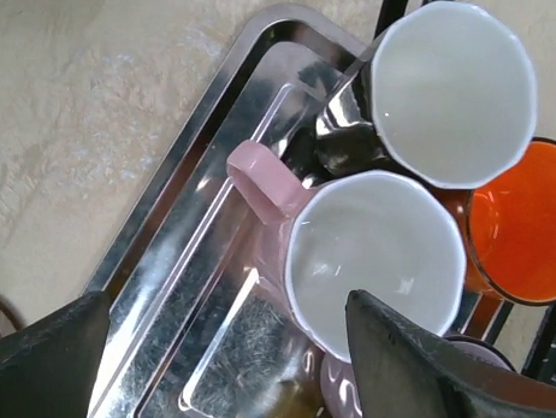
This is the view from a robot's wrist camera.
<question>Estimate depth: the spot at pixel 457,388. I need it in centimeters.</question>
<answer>7.4</answer>
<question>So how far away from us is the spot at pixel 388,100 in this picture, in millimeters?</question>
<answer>207</answer>
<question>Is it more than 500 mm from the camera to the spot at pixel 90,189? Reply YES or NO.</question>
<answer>NO</answer>
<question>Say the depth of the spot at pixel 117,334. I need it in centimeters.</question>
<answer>28.0</answer>
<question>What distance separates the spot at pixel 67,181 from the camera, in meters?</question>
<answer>0.277</answer>
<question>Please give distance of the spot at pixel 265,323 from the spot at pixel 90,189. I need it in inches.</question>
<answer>5.5</answer>
